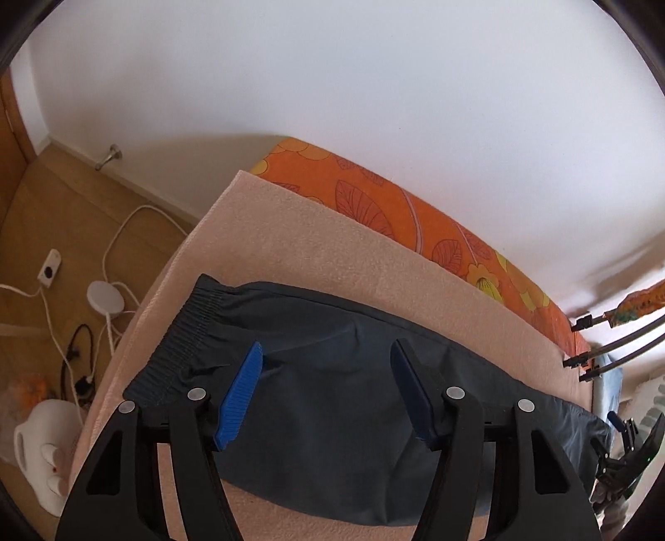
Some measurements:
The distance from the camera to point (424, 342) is 0.187 meters.
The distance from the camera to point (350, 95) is 0.201 meters.
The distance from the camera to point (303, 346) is 0.154 meters.
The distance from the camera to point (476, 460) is 0.042 meters.
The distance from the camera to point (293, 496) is 0.113 meters.
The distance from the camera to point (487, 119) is 0.166 meters.
